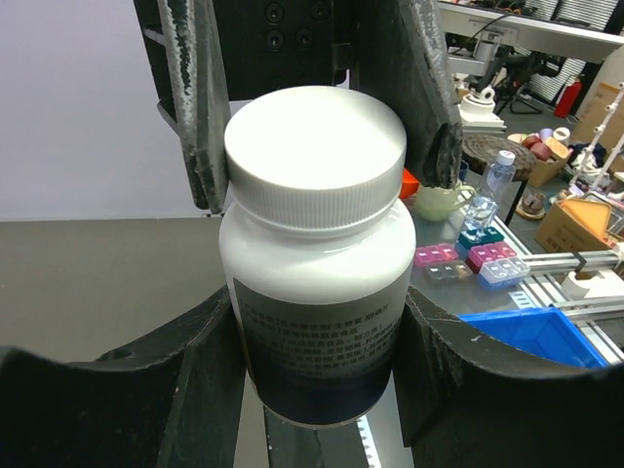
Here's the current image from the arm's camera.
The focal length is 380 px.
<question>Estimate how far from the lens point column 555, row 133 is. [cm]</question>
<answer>300.4 centimetres.</answer>
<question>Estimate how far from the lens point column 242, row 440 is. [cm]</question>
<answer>45.9 centimetres.</answer>
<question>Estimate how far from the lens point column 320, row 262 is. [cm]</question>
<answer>8.0 centimetres.</answer>
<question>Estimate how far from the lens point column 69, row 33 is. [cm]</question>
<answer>59.2 centimetres.</answer>
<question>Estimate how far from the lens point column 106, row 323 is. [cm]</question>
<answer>56.4 centimetres.</answer>
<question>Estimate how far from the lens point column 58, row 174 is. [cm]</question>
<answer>72.6 centimetres.</answer>
